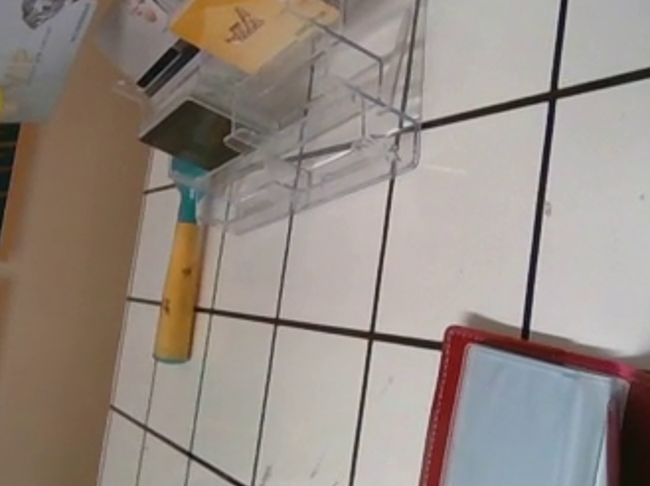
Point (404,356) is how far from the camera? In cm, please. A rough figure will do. 35 cm.
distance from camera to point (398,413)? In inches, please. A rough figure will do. 14 in.
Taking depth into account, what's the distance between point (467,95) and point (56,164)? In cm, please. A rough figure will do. 53 cm.
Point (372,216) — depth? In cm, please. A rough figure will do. 39 cm.
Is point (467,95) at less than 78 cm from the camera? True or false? True.
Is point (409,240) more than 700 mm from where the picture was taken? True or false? False.
